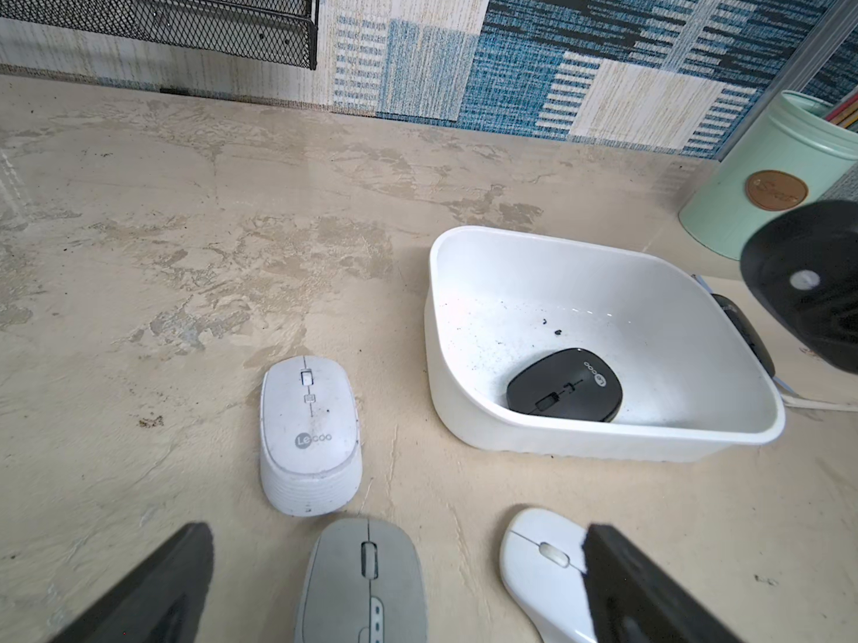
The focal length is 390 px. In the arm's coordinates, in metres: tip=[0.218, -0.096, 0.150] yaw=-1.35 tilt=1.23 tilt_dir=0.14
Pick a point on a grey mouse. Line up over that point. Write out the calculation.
Grey mouse: at (363, 610)
Where the gripper would land: (354, 616)
Offset right in the picture ≈ 0.005 m
Offset up in the picture ≈ 0.002 m
Picture right, in the arm's axes = (cos(yaw), sin(yaw)) = (cos(-1.35), sin(-1.35)) = (0.219, -0.976)
Picture up, in the arm's axes = (-sin(yaw), cos(yaw)) = (0.976, 0.219)
Move = offset right · picture right + offset up · picture up = 0.005 · (0.219, -0.976) + 0.002 · (0.976, 0.219) = (0.003, -0.004) m
Target = tip + move = (0.218, -0.096) + (0.003, -0.004) = (0.221, -0.100) m
Length of the move = √(0.003² + (-0.004)²) = 0.005 m
Lined up already (within 0.02 m)? 0.005 < 0.02, so yes
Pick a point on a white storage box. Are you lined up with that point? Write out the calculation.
White storage box: at (515, 288)
Where the gripper would land: (354, 616)
Offset right in the picture ≈ 0.126 m
Offset up in the picture ≈ 0.228 m
Picture right, in the arm's axes = (cos(yaw), sin(yaw)) = (cos(-1.35), sin(-1.35)) = (0.219, -0.976)
Picture up, in the arm's axes = (-sin(yaw), cos(yaw)) = (0.976, 0.219)
Move = offset right · picture right + offset up · picture up = 0.126 · (0.219, -0.976) + 0.228 · (0.976, 0.219) = (0.250, -0.073) m
Target = tip + move = (0.218, -0.096) + (0.250, -0.073) = (0.468, -0.169) m
Length of the move = √(0.250² + (-0.073)²) = 0.260 m
Lined up (within 0.02 m)? 0.260 ≥ 0.02, so no
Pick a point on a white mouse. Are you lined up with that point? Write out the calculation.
White mouse: at (309, 410)
Where the gripper would land: (354, 616)
Offset right in the picture ≈ -0.033 m
Offset up in the picture ≈ 0.092 m
Picture right, in the arm's axes = (cos(yaw), sin(yaw)) = (cos(-1.35), sin(-1.35)) = (0.219, -0.976)
Picture up, in the arm's axes = (-sin(yaw), cos(yaw)) = (0.976, 0.219)
Move = offset right · picture right + offset up · picture up = -0.033 · (0.219, -0.976) + 0.092 · (0.976, 0.219) = (0.083, 0.052) m
Target = tip + move = (0.218, -0.096) + (0.083, 0.052) = (0.301, -0.044) m
Length of the move = √(0.083² + 0.052²) = 0.098 m
Lined up (within 0.02 m)? 0.098 ≥ 0.02, so no
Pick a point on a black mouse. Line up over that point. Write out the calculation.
Black mouse: at (570, 385)
Where the gripper would land: (354, 616)
Offset right in the picture ≈ 0.140 m
Offset up in the picture ≈ 0.126 m
Picture right, in the arm's axes = (cos(yaw), sin(yaw)) = (cos(-1.35), sin(-1.35)) = (0.219, -0.976)
Picture up, in the arm's axes = (-sin(yaw), cos(yaw)) = (0.976, 0.219)
Move = offset right · picture right + offset up · picture up = 0.140 · (0.219, -0.976) + 0.126 · (0.976, 0.219) = (0.154, -0.109) m
Target = tip + move = (0.218, -0.096) + (0.154, -0.109) = (0.372, -0.205) m
Length of the move = √(0.154² + (-0.109)²) = 0.189 m
Lined up already (within 0.02 m)? 0.189 ≥ 0.02, so no
